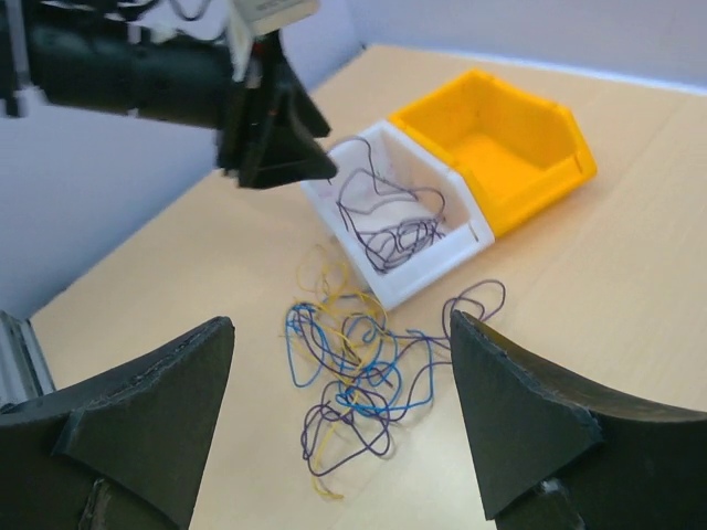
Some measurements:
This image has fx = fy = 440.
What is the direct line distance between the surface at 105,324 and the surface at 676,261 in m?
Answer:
0.610
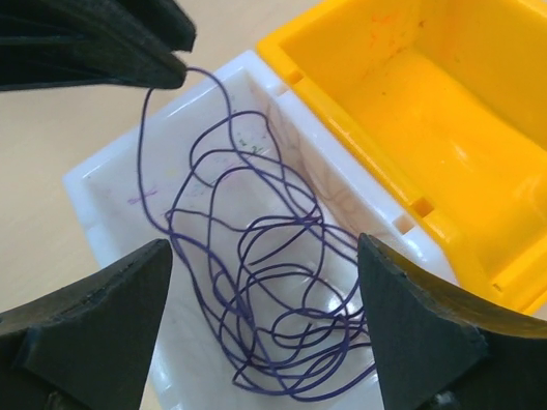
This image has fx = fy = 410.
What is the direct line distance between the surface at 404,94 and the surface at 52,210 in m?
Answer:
0.266
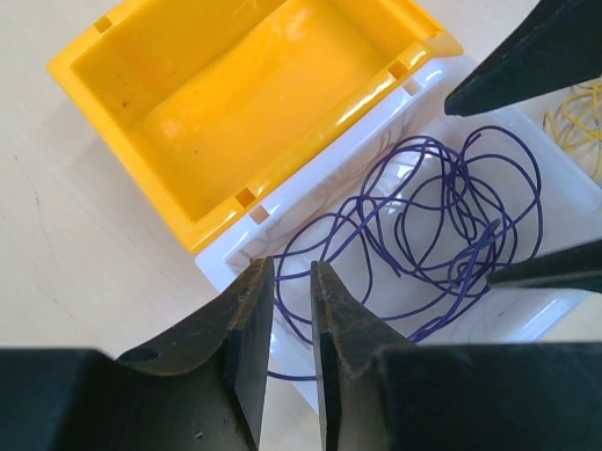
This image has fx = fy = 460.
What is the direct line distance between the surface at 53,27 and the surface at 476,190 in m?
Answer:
0.295
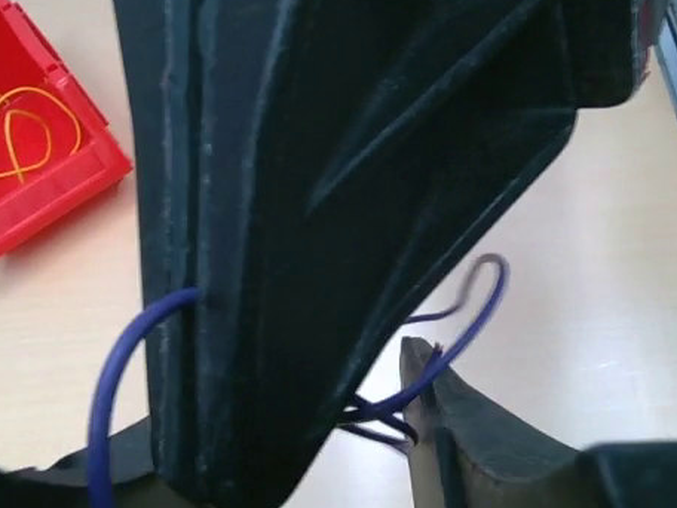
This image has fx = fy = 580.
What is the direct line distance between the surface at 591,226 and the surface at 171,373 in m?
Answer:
0.322
